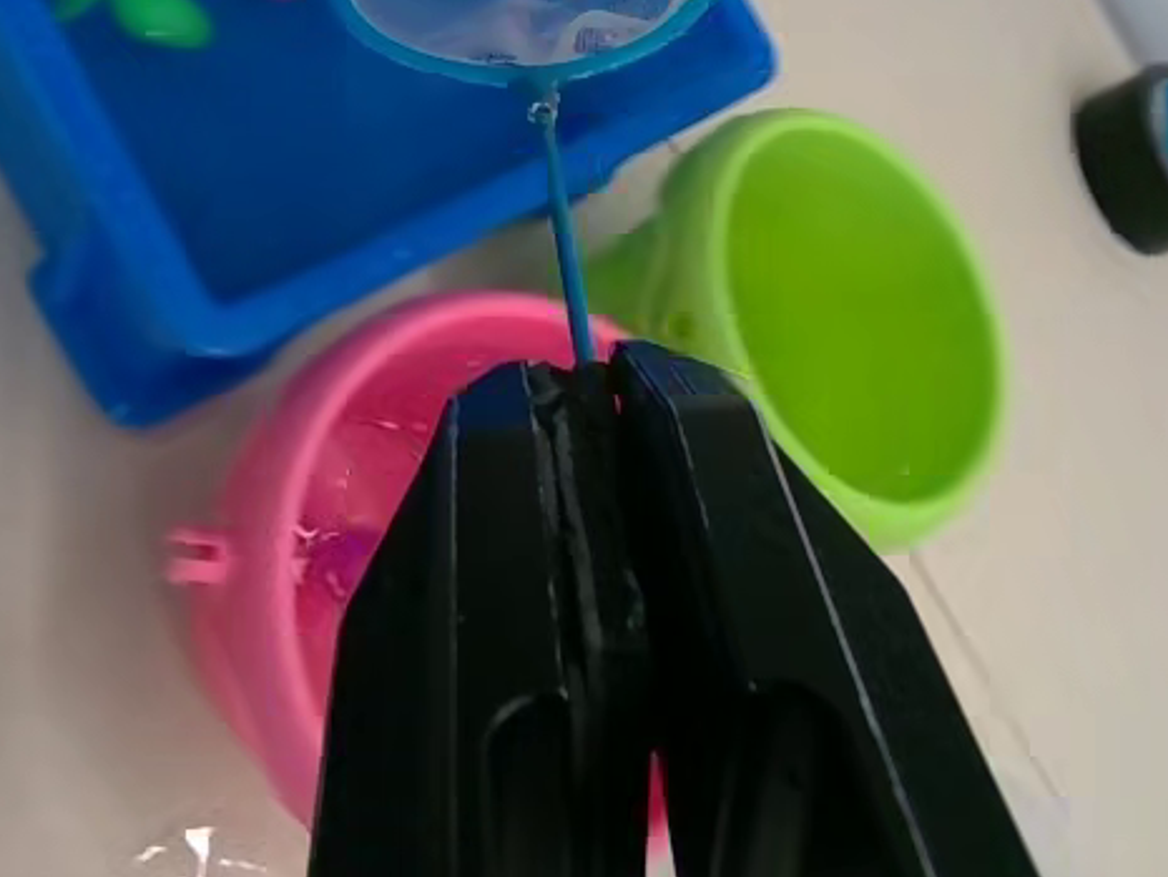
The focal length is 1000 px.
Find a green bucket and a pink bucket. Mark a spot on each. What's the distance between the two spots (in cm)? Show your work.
Green bucket: pixel (867, 343), depth ≈ 30.3 cm
Pink bucket: pixel (275, 523), depth ≈ 17.6 cm
Difference across the image ≈ 15.4 cm
Depth difference = 30.3 - 17.6 = 12.7 cm
Total distance = √(difference across the image² + depth difference²) = √(15.4² + 12.7²) = 20.0 cm
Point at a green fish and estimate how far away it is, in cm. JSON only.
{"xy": [151, 8], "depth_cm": 24.3}
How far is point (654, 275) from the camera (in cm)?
24.6
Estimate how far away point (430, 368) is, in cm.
21.4
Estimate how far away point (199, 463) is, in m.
0.238
